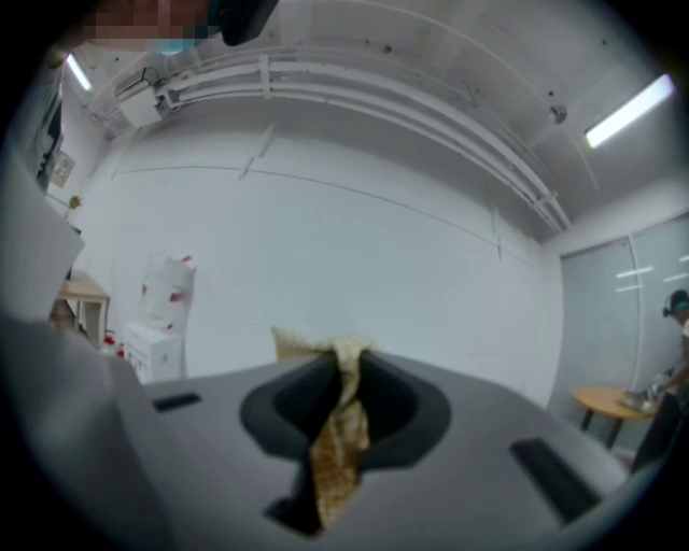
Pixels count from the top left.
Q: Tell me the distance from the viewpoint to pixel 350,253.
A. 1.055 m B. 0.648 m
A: A
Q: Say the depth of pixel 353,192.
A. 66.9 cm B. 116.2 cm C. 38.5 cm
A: B
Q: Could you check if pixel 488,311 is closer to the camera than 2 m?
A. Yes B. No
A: A
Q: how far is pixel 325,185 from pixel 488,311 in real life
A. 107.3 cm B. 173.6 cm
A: B
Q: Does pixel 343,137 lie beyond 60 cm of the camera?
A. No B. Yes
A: B
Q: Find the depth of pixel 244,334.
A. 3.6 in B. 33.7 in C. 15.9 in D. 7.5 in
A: B
